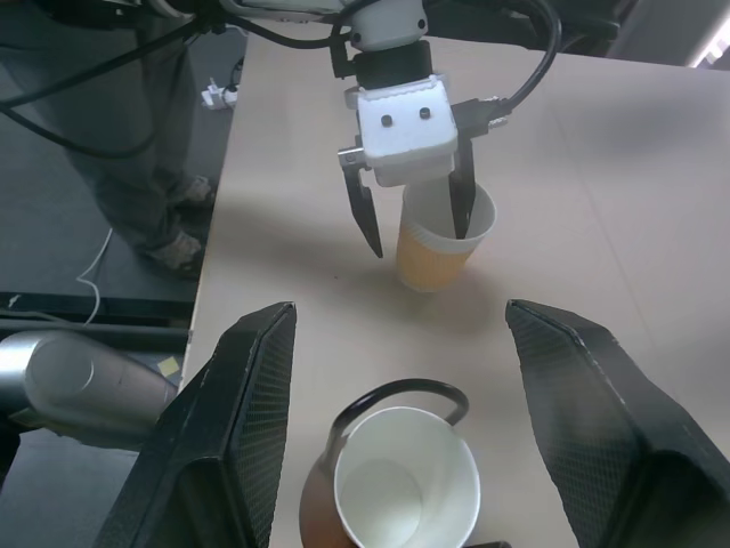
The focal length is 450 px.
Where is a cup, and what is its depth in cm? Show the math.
Location: (431, 257)
Endpoints: (399, 231), (480, 241)
Span in pixels = √((480 − 399)² + (241 − 231)²) = 82 px
True span ≈ 5.8 cm
Distance = focal length × true span ÷ span in pixels = 450 × 5.8 ÷ 82 = 31.8 cm
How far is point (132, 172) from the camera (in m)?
0.88
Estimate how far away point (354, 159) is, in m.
0.24
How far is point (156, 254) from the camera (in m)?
1.14
